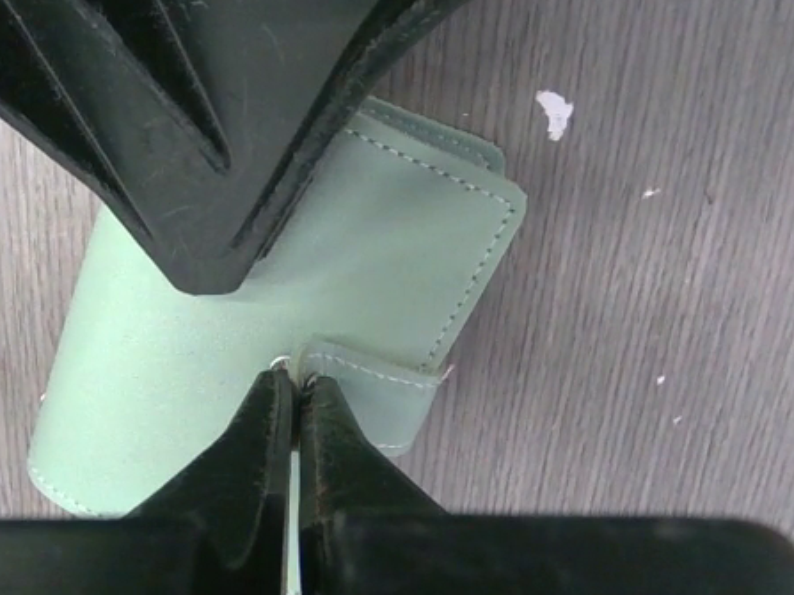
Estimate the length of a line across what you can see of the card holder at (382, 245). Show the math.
Real size ≈ 11.0 cm
Edge pixels: (36, 419), (520, 222)
Size in pixels = sqrt((520 - 36)^2 + (419 - 222)^2) = 523 px
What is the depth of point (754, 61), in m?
0.152
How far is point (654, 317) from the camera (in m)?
0.172
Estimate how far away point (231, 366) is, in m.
0.153
